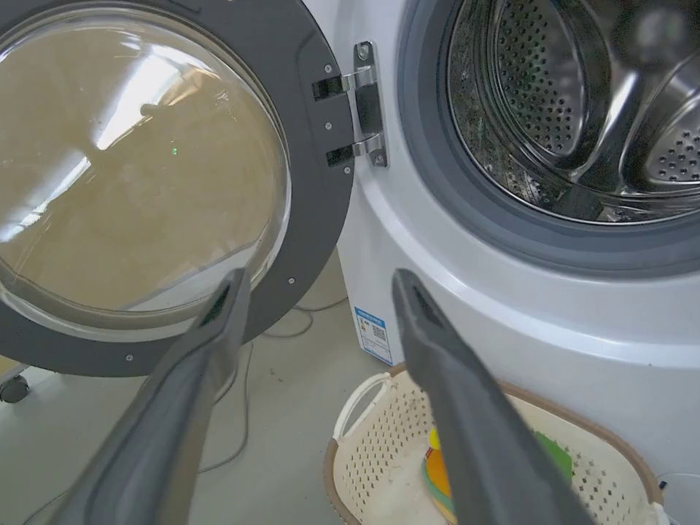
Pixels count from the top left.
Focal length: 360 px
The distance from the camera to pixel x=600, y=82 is 57.9 cm.
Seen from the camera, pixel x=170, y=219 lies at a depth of 34.3 cm.
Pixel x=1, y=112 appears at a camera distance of 25.2 cm.
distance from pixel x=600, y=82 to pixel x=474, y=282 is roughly 40.9 cm
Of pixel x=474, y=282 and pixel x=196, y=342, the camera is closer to pixel x=196, y=342.
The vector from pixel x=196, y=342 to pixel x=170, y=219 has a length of 30.7 cm.
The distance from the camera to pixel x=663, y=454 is 37.1 cm.
